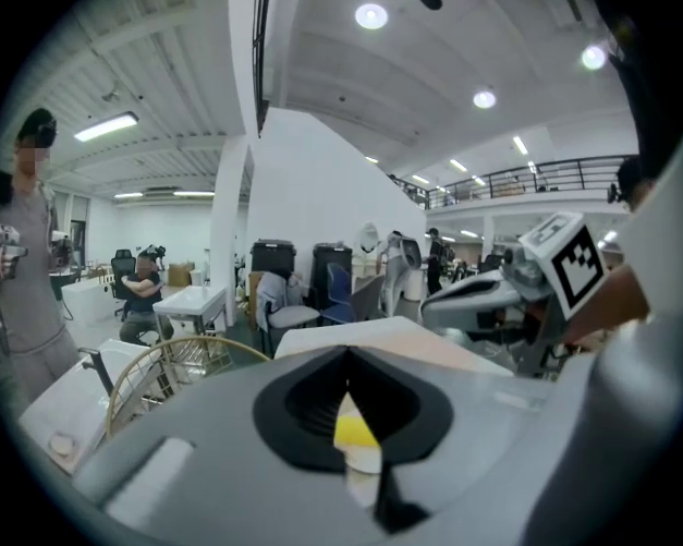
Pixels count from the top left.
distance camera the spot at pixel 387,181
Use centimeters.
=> 326.9 centimeters
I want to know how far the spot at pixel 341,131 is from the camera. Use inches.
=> 206.6 inches
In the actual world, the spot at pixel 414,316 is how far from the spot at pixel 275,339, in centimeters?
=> 232.1 centimeters
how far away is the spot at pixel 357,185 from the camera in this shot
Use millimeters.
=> 3007 millimeters
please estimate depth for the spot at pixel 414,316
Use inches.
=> 109.5 inches
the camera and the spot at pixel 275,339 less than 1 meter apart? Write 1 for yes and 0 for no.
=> 0
